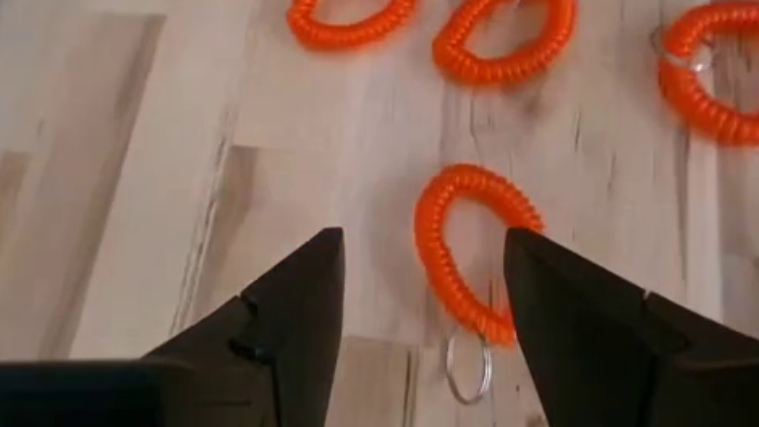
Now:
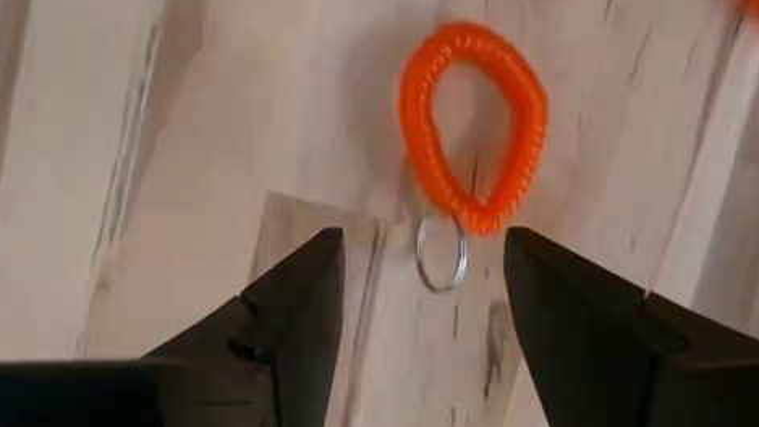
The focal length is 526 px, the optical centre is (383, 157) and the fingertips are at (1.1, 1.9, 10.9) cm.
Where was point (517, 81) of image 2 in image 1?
[511, 204]
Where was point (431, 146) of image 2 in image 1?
[447, 266]
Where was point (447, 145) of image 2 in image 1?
[462, 265]
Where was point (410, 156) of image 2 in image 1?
[429, 277]
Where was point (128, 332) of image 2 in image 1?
out of view
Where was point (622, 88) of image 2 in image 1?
[604, 202]
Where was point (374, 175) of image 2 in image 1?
[402, 306]
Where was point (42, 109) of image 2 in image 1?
[117, 273]
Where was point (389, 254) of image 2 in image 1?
[422, 379]
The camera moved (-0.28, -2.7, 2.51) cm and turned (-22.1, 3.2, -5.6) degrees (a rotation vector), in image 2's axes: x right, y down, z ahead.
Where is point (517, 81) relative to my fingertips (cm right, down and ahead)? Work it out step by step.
In image 1: (511, 204)
Lens distortion: small
Without the rotation = (511, 204) rotated by (22.1, -3.2, 5.6) degrees = (489, 9)
Disparity in y = 9 - 81 = -72 px
Pixels from centre = 9 - 157 = -148 px
Depth = (focal length × move down - pixels from centre × move ahead) / disparity = (526 × (-2.7) - (-148) × 2.51) / (-72) = (-1420.2 - (-371.48)) / (-72) = -1048.72 / (-72) = 14.6 cm
Right of the camera = (x - centre x) × depth / focal length = (517 - 383) × 14.6 / 526 = 3.7 cm
Down from the camera = (y - centre y) × depth / focal length = (81 - 157) × 14.6 / 526 = -2.1 cm
Offset = (right, down, depth) - fingertips = (3.7, -2.1, 14.6) - (1.1, 1.9, 10.9) = (2.6, -4.0, 3.7) cm
If I closed now, would that point be between the fingertips? no
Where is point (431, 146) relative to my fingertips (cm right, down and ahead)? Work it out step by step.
In image 1: (447, 266)
Lens distortion: small
Without the rotation = (447, 266) rotated by (22.1, -3.2, 5.6) degrees = (416, 65)
Disparity in y = 65 - 146 = -81 px
Pixels from centre = 65 - 157 = -92 px
Depth = (focal length × move down - pixels from centre × move ahead) / disparity = (526 × (-2.7) - (-92) × 2.51) / (-81) = (-1420.2 - (-230.92)) / (-81) = -1189.28 / (-81) = 14.7 cm
Right of the camera = (x - centre x) × depth / focal length = (431 - 383) × 14.7 / 526 = 1.3 cm
Down from the camera = (y - centre y) × depth / focal length = (146 - 157) × 14.7 / 526 = -0.3 cm
Offset = (right, down, depth) - fingertips = (1.3, -0.3, 14.7) - (1.1, 1.9, 10.9) = (0.2, -2.2, 3.8) cm
If I closed now, would that point be between the fingertips? no
